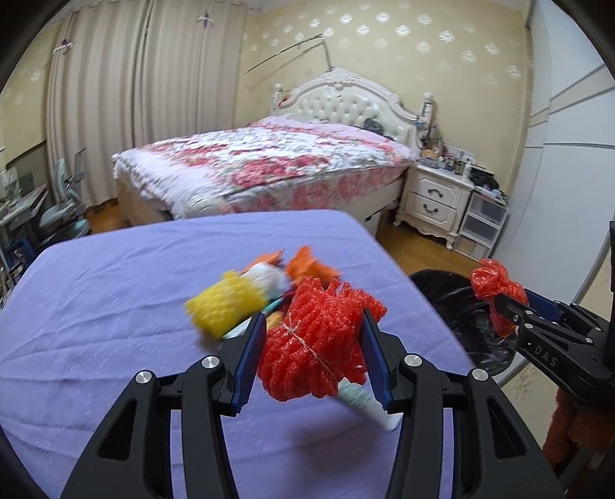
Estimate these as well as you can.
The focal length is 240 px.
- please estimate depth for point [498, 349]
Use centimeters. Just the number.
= 31.1
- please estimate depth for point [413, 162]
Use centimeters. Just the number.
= 156.7
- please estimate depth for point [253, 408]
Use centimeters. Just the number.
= 16.3
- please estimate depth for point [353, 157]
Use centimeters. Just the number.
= 105.8
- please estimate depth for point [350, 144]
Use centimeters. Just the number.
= 140.8
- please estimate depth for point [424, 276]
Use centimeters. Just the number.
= 46.1
